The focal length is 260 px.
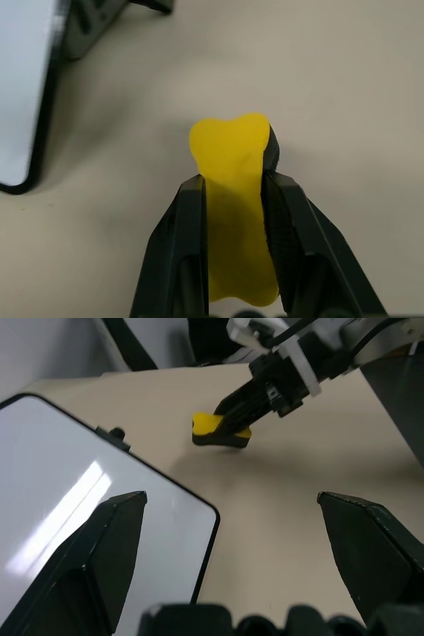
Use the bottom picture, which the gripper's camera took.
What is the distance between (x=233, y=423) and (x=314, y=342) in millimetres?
106

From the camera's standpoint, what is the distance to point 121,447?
23.0 centimetres

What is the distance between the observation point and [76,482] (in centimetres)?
19.4

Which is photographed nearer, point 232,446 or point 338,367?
point 338,367

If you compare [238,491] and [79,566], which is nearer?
[79,566]

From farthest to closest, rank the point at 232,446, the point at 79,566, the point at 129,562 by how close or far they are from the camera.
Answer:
the point at 232,446 > the point at 129,562 > the point at 79,566

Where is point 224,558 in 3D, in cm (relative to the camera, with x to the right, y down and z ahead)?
(1.0, 6.3, 20.7)

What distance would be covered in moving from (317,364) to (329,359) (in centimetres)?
1.1

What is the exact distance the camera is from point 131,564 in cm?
8.6

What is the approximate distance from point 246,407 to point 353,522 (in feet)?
0.681

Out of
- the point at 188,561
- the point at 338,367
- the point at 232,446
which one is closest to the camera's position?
the point at 188,561

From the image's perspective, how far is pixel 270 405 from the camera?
0.262 metres

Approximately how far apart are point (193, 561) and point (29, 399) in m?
0.184

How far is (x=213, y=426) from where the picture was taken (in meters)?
0.295

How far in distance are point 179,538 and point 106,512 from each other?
0.138 m

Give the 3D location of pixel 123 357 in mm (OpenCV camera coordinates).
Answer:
(-251, -340, 735)

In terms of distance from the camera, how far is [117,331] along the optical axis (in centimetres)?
71.7

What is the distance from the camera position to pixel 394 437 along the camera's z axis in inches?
11.54

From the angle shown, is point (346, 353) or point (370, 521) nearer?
point (370, 521)

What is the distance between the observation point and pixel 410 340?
21.9cm

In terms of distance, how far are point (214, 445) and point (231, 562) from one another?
144 millimetres

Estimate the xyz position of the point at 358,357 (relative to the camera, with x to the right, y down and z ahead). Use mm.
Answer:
(134, -110, 235)

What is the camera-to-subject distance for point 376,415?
1.085 ft
